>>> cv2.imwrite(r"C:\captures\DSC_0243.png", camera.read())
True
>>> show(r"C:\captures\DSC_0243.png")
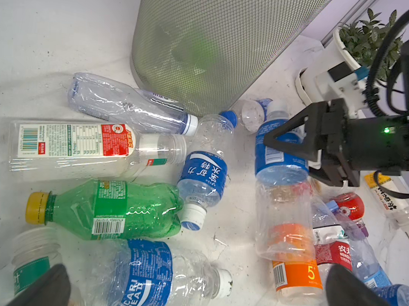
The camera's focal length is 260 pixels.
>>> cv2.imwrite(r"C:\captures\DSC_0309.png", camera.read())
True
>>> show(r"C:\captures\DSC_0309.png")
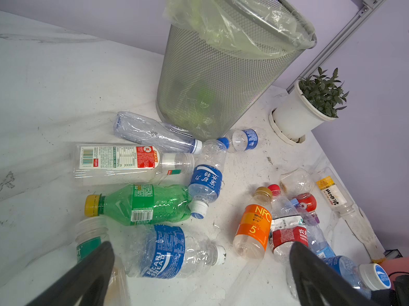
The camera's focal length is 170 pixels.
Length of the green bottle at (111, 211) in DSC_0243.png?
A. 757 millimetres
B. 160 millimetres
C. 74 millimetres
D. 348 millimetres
B. 160 millimetres
